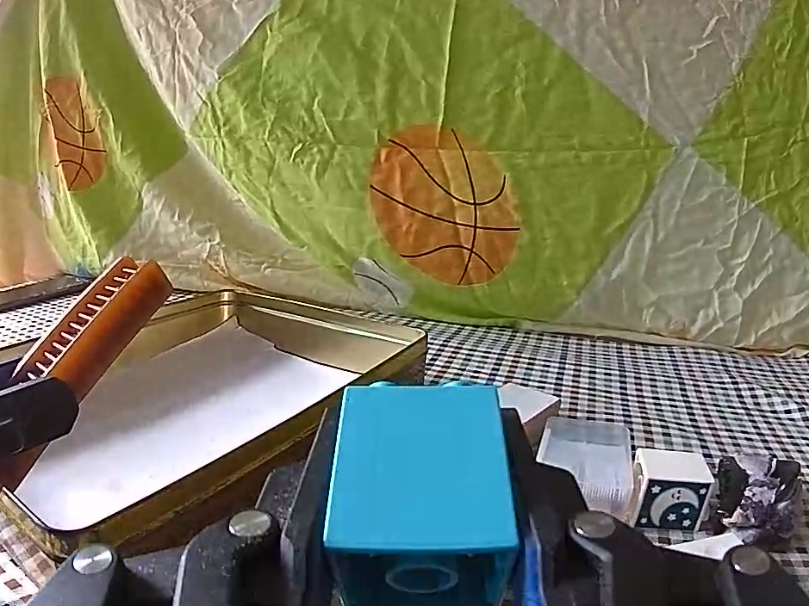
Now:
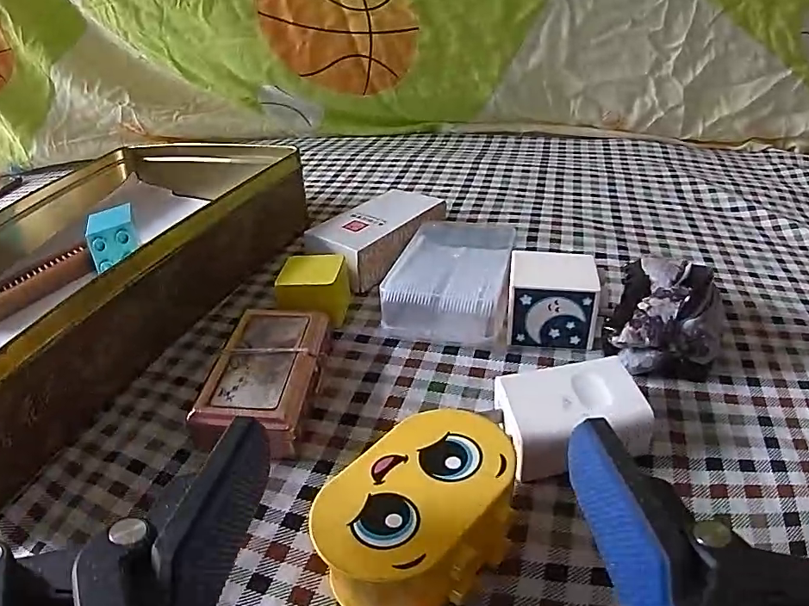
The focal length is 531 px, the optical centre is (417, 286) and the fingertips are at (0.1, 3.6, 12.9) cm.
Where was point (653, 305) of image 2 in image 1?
[756, 492]
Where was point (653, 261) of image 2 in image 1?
[745, 458]
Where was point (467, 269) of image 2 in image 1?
[596, 462]
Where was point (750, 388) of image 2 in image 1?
out of view
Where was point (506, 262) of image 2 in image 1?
[630, 457]
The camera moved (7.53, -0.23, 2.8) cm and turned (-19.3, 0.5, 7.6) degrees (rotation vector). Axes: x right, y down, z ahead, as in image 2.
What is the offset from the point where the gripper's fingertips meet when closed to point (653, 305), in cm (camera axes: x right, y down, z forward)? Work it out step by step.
Match in image 1: (756, 492)
Lens distortion: too large to triangulate
Depth ≈ 19.5 cm
Right of the camera ≈ 9.3 cm
Down from the camera ≈ 0.7 cm
Offset = (right, down, depth) - fingertips = (9.3, 0.7, 19.5) - (0.1, 3.6, 12.9) = (9.2, -2.9, 6.6) cm
Between the fingers? no
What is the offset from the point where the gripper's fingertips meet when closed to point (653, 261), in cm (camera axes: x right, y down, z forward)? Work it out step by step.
Match in image 1: (745, 458)
Lens distortion: too large to triangulate
Depth ≈ 22.9 cm
Right of the camera ≈ 11.0 cm
Down from the camera ≈ -1.2 cm
Offset = (right, down, depth) - fingertips = (11.0, -1.2, 22.9) - (0.1, 3.6, 12.9) = (10.9, -4.8, 10.0) cm
Between the fingers? no
